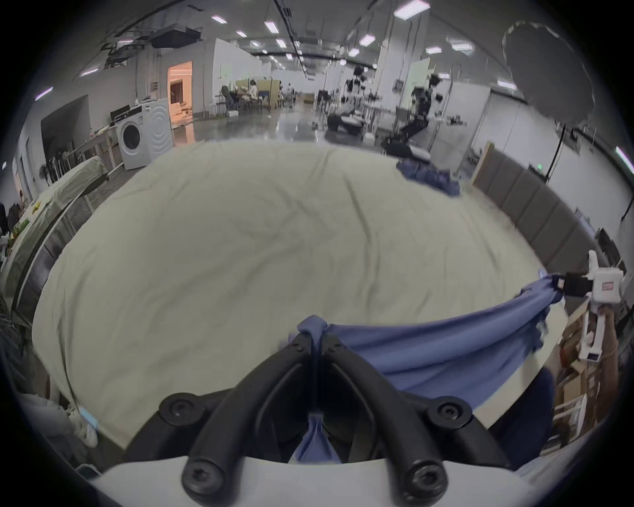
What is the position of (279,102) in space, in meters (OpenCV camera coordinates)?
(-1.250, -5.043, 4.800)

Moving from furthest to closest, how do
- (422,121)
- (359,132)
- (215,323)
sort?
(359,132), (422,121), (215,323)

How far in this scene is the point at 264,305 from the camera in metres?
0.24

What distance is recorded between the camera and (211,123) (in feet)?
11.92

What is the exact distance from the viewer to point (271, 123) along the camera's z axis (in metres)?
3.54

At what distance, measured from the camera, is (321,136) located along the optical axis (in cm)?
296.0

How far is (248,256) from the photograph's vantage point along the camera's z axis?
0.29 m

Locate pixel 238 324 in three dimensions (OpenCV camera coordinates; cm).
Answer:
(-10.0, 8.9, 21.6)

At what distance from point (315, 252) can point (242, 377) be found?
222 millimetres

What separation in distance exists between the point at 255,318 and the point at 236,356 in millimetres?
57

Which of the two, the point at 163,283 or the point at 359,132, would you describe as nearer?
the point at 163,283

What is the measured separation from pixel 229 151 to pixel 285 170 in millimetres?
341

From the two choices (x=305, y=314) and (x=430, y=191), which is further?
(x=430, y=191)

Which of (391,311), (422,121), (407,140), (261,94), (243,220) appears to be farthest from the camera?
(261,94)

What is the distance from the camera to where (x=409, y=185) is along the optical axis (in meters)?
0.64

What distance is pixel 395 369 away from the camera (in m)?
0.17

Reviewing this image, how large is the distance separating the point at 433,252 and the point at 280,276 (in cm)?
33.2

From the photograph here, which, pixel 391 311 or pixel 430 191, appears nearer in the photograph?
pixel 391 311

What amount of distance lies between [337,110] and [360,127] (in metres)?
0.60

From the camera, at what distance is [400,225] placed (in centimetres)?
41.9

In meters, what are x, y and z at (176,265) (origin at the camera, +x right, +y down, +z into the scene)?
(-0.235, 0.019, 0.257)

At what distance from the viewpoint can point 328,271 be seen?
0.970 ft

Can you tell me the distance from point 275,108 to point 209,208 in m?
6.63
